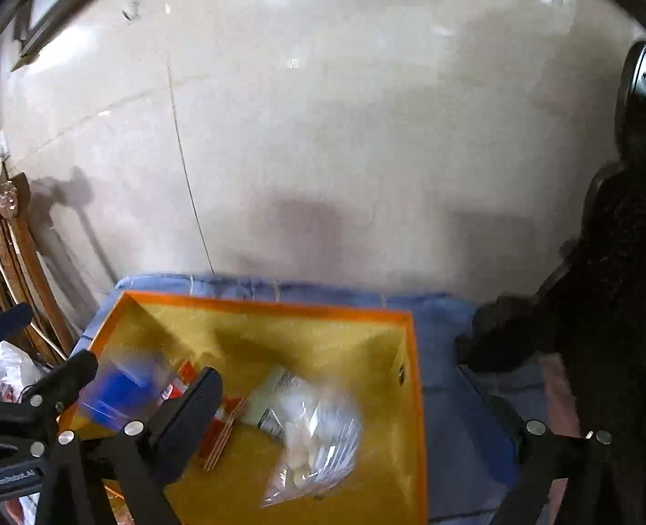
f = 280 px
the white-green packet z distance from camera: 0.275 meters.
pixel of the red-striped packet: column 218, row 435
